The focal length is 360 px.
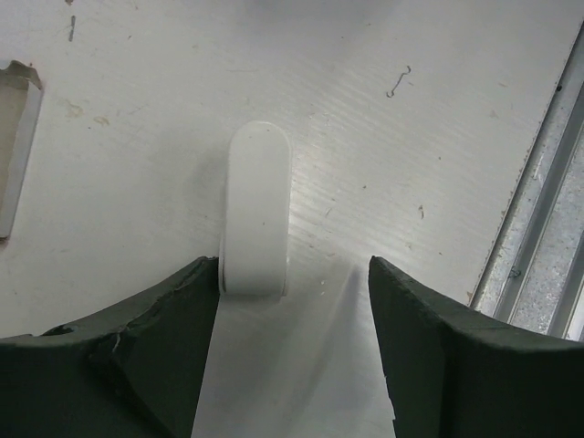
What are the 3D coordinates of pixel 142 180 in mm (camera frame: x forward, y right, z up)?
(157, -66, 19)

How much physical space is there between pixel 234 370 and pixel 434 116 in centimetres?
15.3

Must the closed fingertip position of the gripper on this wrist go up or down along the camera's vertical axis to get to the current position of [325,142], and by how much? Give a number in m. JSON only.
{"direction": "up", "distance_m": 0.056}

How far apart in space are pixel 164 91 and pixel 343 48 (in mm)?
90

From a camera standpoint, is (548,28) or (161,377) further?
(548,28)

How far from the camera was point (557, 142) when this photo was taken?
18.9cm

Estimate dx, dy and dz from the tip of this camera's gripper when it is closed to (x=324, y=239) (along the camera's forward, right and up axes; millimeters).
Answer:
(14, 14, 10)

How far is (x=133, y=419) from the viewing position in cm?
7.7

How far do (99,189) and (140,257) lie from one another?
0.035 m

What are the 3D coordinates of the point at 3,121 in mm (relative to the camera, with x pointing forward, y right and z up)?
(152, -124, 43)

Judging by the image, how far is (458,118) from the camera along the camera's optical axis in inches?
7.12

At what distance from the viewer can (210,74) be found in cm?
16.8

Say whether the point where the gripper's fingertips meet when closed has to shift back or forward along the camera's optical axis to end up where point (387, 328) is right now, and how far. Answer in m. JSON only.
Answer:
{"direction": "back", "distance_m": 0.031}

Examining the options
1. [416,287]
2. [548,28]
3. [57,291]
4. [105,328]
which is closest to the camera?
[105,328]

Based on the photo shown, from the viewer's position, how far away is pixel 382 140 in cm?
17.4

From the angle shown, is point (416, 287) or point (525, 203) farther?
point (525, 203)

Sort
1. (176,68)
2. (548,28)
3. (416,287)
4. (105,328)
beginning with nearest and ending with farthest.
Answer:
(105,328)
(416,287)
(176,68)
(548,28)

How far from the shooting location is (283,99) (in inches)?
6.71

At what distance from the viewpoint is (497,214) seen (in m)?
0.176

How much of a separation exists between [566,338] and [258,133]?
179 millimetres

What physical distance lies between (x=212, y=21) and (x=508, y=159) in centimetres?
16.2

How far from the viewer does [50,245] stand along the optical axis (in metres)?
0.148

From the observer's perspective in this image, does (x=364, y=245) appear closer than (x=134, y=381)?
No

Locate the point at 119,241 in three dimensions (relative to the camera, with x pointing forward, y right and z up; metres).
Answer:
(0.152, -0.074, -0.008)

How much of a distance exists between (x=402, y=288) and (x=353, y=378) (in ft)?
0.232

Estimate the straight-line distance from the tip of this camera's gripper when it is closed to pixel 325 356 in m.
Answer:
0.043

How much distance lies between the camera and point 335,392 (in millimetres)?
154
